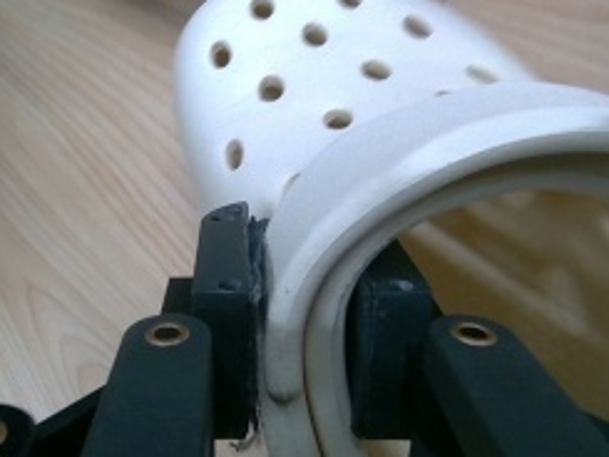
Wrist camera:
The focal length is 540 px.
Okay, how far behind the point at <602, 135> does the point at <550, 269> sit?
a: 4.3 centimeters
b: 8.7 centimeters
b
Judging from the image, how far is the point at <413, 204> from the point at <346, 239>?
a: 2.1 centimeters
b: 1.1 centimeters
b
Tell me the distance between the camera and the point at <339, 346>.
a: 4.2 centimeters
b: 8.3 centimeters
b
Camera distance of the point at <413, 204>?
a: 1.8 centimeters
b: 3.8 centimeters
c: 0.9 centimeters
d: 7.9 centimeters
d
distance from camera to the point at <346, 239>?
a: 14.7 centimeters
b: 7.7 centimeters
b
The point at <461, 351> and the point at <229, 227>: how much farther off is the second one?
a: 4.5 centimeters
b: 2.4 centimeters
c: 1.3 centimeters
b
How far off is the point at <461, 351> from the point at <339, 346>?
2.0 centimeters.
